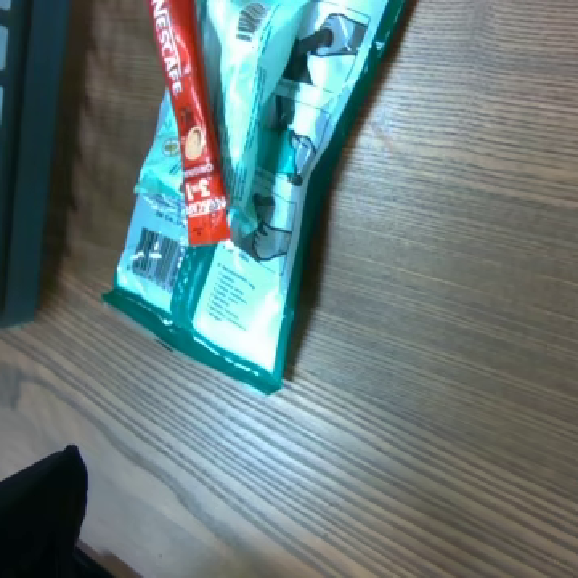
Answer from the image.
**Tell me the sideways offset of the package near x=294, y=50 relative to the end effector. I need it in cm. No need to be exact.**
2 centimetres to the left.

**Still short of the package near x=294, y=50 after the jaws advance 48 centimetres straight ahead? Answer yes or no.**
No.

**Using the camera on my hand, how far up or down is the package near x=294, y=50 from where I point? I need it in cm. No need to be exact.**
7 centimetres up.

